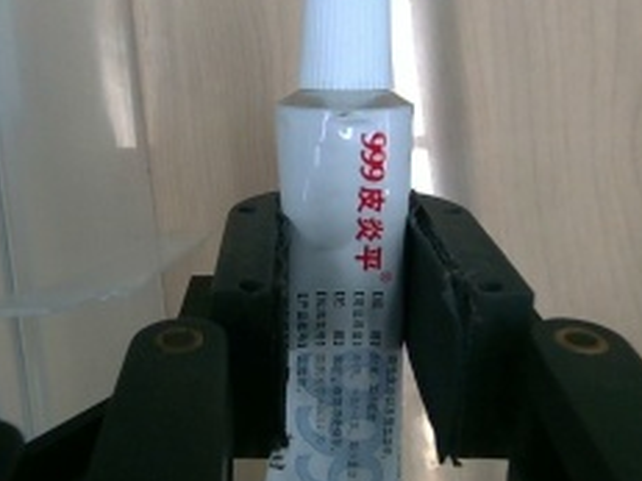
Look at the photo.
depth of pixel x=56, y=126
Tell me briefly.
Its depth is about 0.174 m.
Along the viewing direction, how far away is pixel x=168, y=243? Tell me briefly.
Roughly 0.180 m from the viewpoint.
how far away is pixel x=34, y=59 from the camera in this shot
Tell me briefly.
Depth: 0.172 m.
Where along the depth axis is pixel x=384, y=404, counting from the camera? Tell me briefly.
About 0.098 m.
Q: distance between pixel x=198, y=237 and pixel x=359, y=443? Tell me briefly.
Looks like 0.099 m.
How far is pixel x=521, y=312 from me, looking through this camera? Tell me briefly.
About 0.075 m.
